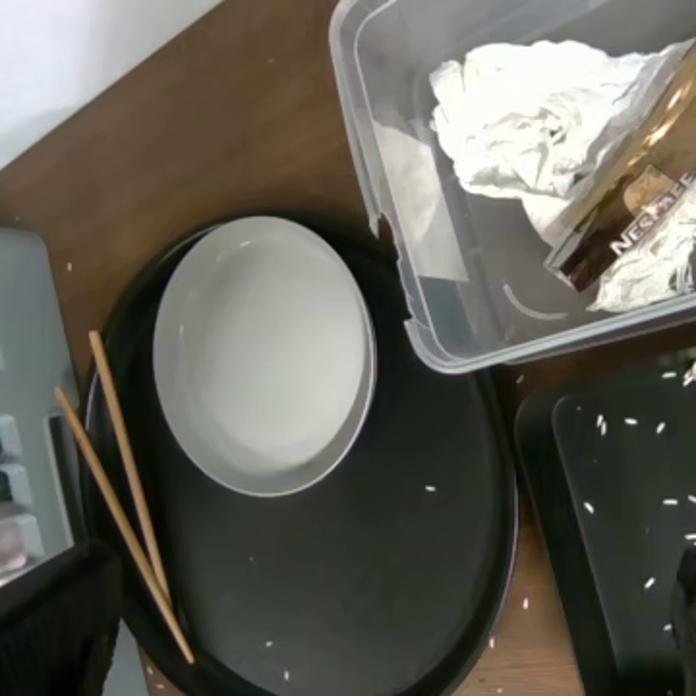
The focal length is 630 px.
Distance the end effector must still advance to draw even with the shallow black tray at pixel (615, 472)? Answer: 20.5 centimeters from the fingertips.
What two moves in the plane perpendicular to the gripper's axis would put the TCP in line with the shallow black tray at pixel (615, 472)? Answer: Move 11.7 centimeters right and 12.8 centimeters down.
